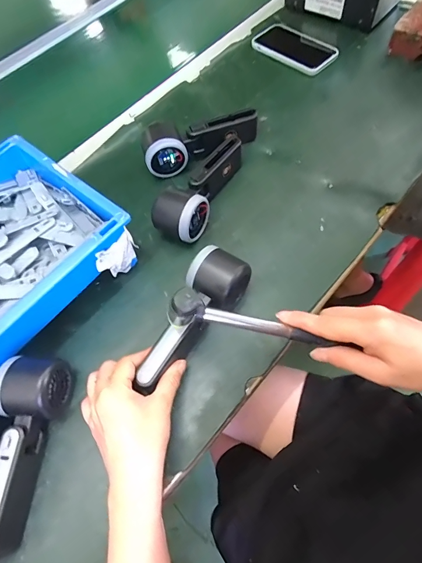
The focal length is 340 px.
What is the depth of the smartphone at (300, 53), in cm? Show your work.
Edge pixels: (258, 34), (329, 64)
Actual size parallel to the image plane ≈ 13.5 cm
Size in pixels = √((329 − 258)² + (64 − 34)²) = 77 px
Distance from the camera = focal length × actual size / size in pixels = 340 × 13.5 / 77 = 59.6 cm
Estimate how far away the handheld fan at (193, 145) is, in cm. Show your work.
Edge pixels: (143, 153), (255, 137)
Actual size parallel to the image plane ≈ 16.1 cm
Size in pixels = √((255 − 143)² + (153 − 137)²) = 113 px
Distance from the camera = focal length × actual size / size in pixels = 340 × 16.1 / 113 = 48.4 cm
